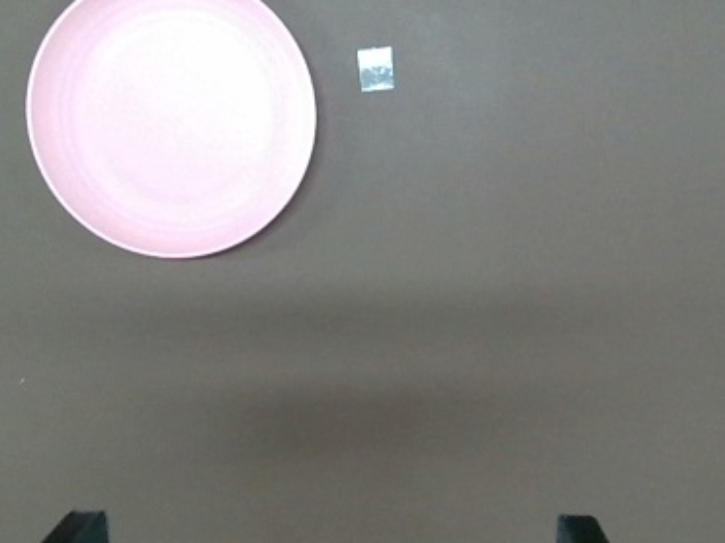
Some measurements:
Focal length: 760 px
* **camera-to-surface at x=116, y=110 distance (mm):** 536
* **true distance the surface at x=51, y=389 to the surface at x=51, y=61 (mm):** 239
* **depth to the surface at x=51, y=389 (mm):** 573
